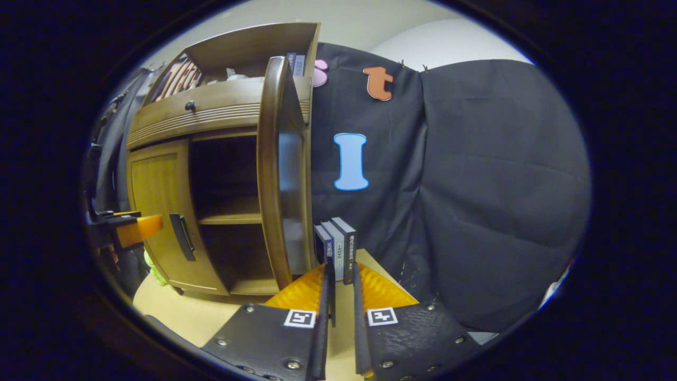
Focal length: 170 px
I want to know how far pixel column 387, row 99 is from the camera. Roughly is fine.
Approximately 74 centimeters.
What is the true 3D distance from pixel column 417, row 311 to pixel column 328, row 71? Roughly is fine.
Approximately 102 centimeters.
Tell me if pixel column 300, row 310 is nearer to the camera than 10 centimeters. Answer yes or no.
Yes.
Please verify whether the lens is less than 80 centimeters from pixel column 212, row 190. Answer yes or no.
Yes.
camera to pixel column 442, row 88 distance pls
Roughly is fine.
Approximately 62 centimeters.
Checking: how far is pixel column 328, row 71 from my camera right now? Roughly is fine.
Approximately 67 centimeters.
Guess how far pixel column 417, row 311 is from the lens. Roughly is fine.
Approximately 6 centimeters.
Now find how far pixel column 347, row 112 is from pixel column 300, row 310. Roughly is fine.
Approximately 83 centimeters.
